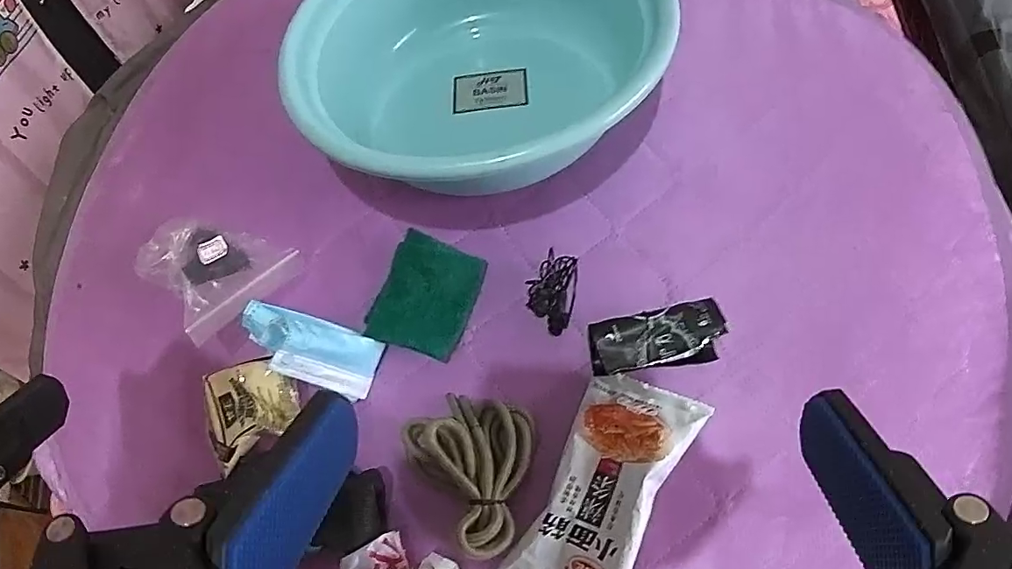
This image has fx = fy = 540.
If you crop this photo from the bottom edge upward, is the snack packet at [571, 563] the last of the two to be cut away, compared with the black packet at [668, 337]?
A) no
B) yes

A

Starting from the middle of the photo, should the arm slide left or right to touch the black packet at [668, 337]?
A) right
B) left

A

